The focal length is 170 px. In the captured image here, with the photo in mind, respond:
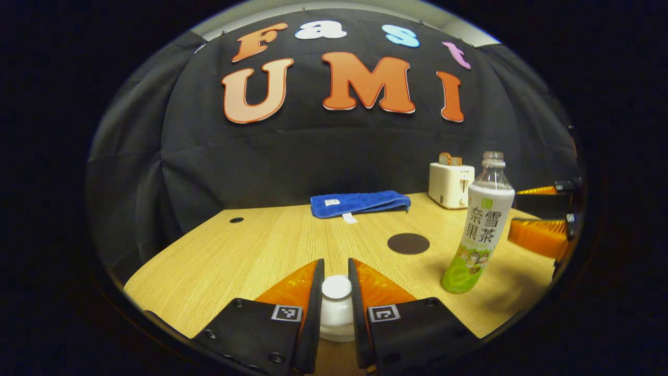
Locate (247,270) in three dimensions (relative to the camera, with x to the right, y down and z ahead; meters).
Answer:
(-0.172, 0.178, 0.265)

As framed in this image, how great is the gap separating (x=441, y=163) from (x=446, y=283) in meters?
0.49

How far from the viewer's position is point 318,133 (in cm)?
57.3

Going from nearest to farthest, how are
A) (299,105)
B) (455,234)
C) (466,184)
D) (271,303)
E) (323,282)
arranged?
(271,303)
(323,282)
(455,234)
(466,184)
(299,105)

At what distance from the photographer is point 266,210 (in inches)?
24.73

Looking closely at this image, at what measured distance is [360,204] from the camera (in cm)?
56.4

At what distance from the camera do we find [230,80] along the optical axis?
0.44 metres

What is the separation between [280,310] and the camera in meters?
0.07

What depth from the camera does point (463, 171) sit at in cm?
41.0

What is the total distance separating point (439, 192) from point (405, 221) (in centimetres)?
20.3

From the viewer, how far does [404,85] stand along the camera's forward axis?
0.48 meters

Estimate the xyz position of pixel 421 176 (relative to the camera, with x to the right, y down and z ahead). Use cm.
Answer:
(35.9, -6.7, 61.7)

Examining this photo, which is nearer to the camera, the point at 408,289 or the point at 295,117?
the point at 408,289

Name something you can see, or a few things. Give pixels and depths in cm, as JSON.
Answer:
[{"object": "white teacup lid", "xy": [336, 288], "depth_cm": 10.4}]

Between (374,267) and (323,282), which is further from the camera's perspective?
(374,267)

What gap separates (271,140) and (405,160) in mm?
519

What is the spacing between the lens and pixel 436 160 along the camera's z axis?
0.57 metres

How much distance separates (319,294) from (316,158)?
21.99 inches
